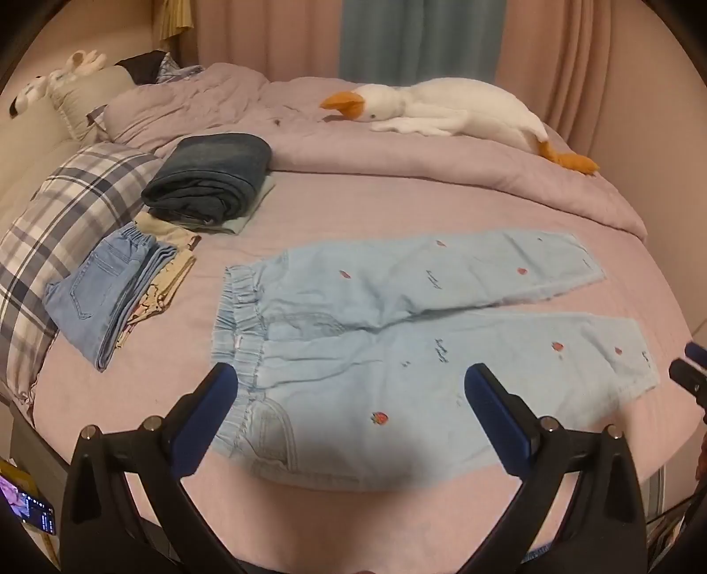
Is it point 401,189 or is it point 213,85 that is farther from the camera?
point 213,85

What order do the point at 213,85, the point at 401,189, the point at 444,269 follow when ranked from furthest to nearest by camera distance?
1. the point at 213,85
2. the point at 401,189
3. the point at 444,269

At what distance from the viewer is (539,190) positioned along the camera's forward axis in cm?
49.4

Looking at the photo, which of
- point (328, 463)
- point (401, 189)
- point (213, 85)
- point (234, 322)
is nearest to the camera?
point (328, 463)

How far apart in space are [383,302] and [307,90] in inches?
38.20

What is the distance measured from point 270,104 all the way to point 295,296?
0.877 metres

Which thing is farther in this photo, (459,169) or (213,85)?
(213,85)

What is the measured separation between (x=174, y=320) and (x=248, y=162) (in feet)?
0.940

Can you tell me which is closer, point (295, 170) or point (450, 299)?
point (450, 299)

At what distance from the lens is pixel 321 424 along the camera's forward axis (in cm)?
23.0

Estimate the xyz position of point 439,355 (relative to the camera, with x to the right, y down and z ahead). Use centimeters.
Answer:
(9.0, 7.0, 27.6)

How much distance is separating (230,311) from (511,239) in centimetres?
44.1

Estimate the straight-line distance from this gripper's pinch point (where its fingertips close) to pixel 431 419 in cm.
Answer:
15.2

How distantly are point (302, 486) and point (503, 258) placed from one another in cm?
39.5

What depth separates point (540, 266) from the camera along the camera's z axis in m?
0.362

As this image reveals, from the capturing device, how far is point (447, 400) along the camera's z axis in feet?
0.795

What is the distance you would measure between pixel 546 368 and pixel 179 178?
59.7 centimetres

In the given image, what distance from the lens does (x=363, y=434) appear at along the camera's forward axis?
22.4 centimetres

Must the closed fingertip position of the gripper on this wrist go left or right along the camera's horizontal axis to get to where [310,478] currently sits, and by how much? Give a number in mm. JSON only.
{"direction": "left", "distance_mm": 39}

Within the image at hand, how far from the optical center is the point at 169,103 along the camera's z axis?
54.0 centimetres

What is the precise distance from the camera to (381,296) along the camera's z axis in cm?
32.3

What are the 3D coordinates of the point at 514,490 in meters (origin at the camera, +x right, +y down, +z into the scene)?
(0.151, 0.192, 0.172)

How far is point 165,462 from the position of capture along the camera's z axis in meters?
0.048

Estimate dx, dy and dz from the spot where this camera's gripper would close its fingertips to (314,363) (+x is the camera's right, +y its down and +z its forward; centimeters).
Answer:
(-4.2, 4.2, 14.2)

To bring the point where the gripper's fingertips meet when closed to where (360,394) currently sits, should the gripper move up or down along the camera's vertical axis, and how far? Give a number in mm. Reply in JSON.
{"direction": "down", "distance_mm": 68}

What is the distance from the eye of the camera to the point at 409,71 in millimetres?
950

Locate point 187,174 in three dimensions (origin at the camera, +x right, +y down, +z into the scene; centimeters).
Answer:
(-27.7, -19.0, 36.0)
